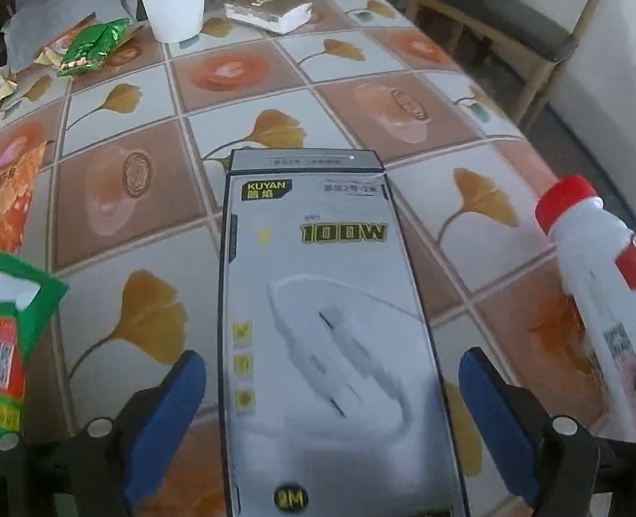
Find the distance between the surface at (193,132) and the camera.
It's about 0.219 m away.
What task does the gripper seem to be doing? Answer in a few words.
Picking up the 100W cable box
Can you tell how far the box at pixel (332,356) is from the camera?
That's 0.121 m.
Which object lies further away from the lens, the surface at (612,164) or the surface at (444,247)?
The surface at (612,164) is farther.
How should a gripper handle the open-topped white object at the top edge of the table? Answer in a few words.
Grip gently and keep it upright
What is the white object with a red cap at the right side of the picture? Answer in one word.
Bottle
